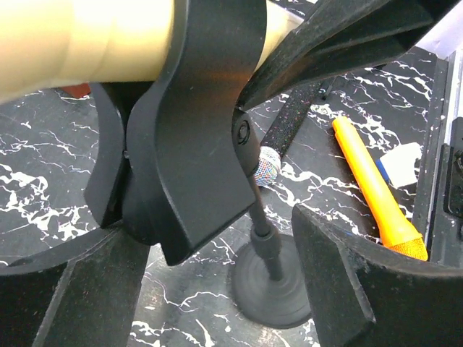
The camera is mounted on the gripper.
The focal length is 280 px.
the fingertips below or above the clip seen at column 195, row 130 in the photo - Below.
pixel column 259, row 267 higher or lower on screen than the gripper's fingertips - Lower.
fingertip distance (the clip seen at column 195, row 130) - 7.1 centimeters.
